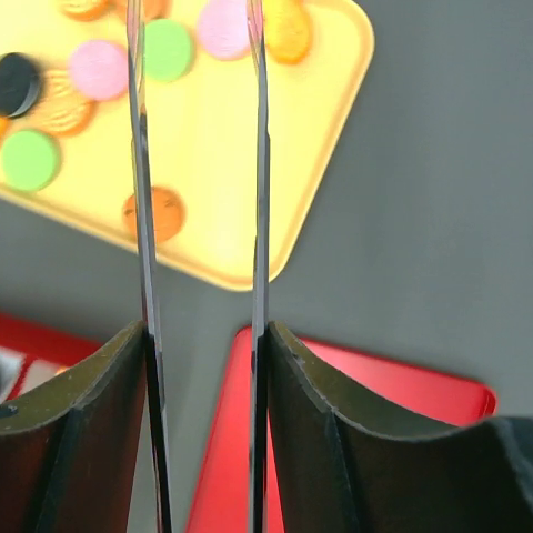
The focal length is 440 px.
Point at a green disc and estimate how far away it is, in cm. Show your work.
Location: (168, 41)
Edges: (144, 50), (192, 50)
Span in pixels = 192 - 144 = 48 px
Physical span ≈ 3.4 cm
Distance = focal length × physical span / span in pixels = 440 × 3.4 / 48 = 31.2 cm
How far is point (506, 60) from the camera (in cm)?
31.0
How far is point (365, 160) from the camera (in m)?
0.319
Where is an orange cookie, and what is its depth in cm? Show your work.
Location: (62, 111)
Edges: (41, 97), (92, 114)
Span in pixels = √((92 - 41)² + (114 - 97)²) = 54 px
Physical span ≈ 3.8 cm
Distance = focal length × physical span / span in pixels = 440 × 3.8 / 54 = 31.0 cm
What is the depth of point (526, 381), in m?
0.325
